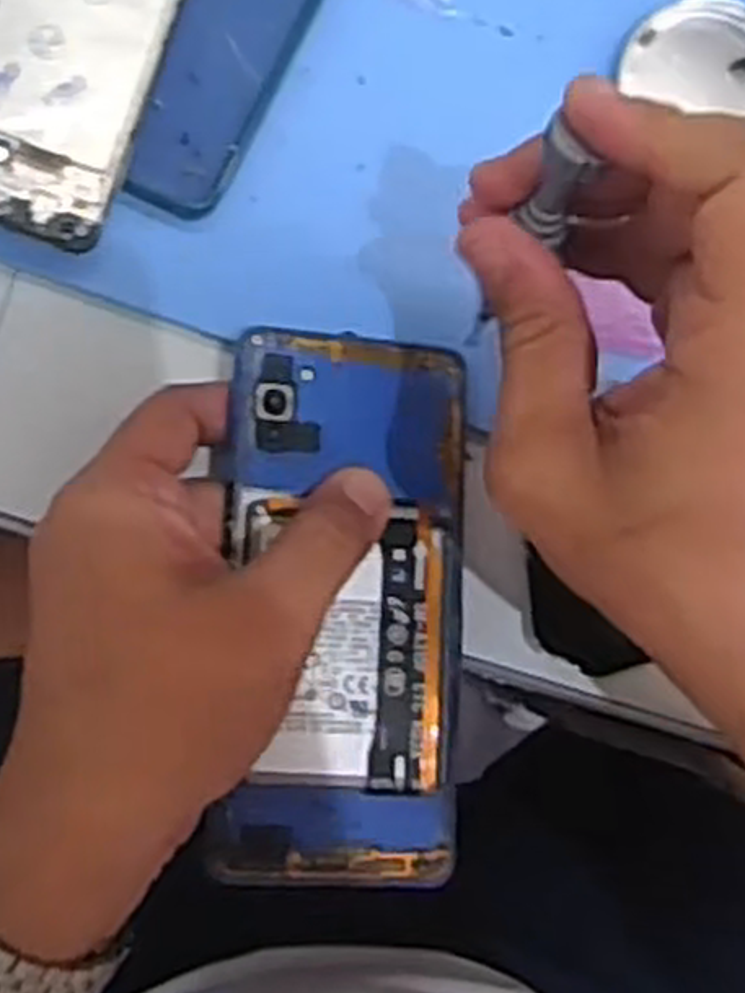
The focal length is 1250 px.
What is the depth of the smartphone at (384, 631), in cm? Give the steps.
Edges: (341, 337), (331, 887)
Real span across the view ~ 16.2 cm
Apparent span = sqrt((341 - 331)**2 + (887 - 337)**2) = 550 px
Depth = focal length * real span / apparent span = 1250 * 16.2 / 550 = 36.8 cm
